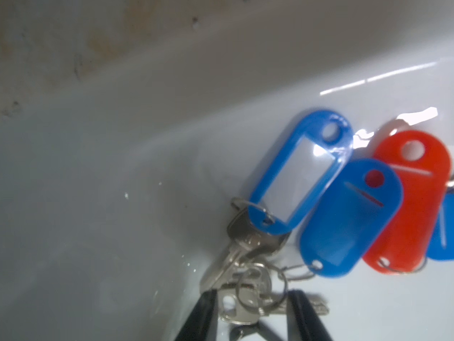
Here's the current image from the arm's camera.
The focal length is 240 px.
Q: Give an estimate of the overall length of the blue tag at <359, 205>.
a. 7.9 cm
b. 4.8 cm
c. 12.7 cm
A: b.
Q: Guess how far the blue tag at <359, 205> is from the lens.
a. 8.2 cm
b. 5.0 cm
A: a.
